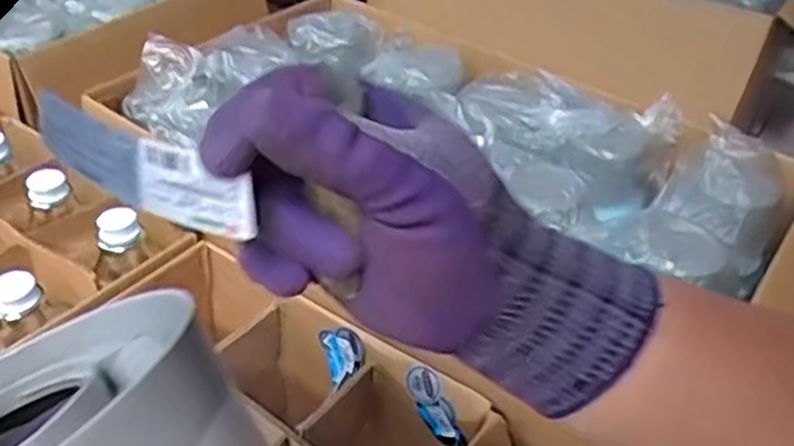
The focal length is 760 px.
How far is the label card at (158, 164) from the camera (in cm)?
23.7
